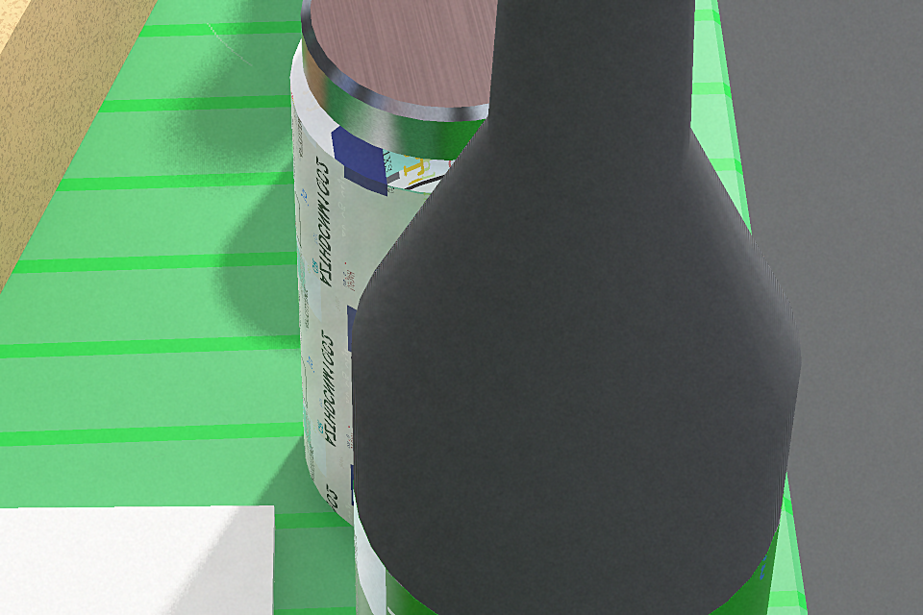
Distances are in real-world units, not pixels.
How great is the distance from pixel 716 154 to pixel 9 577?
21.8cm

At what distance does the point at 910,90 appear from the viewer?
2.000m

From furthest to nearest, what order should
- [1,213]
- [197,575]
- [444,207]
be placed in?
[1,213], [197,575], [444,207]

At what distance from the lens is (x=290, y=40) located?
2.860ft

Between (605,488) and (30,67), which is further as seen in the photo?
(30,67)

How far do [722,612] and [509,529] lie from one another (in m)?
0.052

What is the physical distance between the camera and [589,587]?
1.806 ft

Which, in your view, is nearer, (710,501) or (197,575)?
(710,501)

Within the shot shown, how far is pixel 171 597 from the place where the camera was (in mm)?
745

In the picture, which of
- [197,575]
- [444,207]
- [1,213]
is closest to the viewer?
[444,207]

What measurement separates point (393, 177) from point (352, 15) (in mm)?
34

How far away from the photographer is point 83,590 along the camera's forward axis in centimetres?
74.6

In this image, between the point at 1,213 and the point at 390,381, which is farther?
the point at 1,213

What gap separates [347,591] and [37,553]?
70mm

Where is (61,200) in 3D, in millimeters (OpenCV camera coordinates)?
(-100, -27, 834)

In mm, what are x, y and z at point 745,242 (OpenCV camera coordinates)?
(46, -11, 543)

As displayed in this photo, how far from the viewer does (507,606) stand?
1.829 feet

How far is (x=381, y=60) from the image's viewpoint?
2.170 feet

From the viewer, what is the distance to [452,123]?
25.73 inches

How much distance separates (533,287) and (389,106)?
14.1 cm

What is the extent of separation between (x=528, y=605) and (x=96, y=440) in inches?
9.80

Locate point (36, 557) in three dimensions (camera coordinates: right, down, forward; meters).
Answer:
(-0.096, 0.056, 0.752)

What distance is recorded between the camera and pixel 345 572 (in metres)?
0.760
